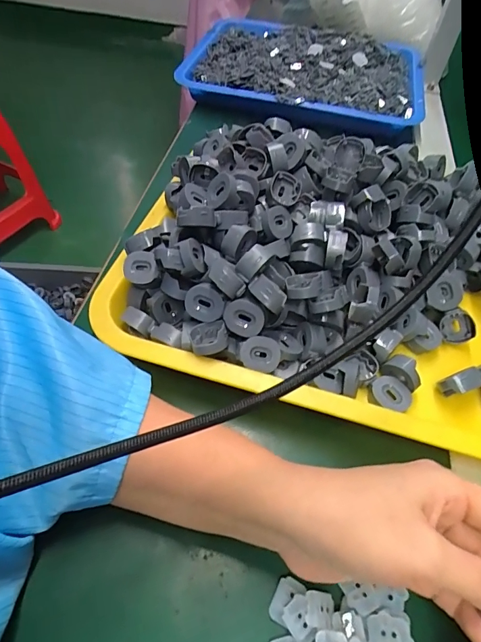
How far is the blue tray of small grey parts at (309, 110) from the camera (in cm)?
57.1
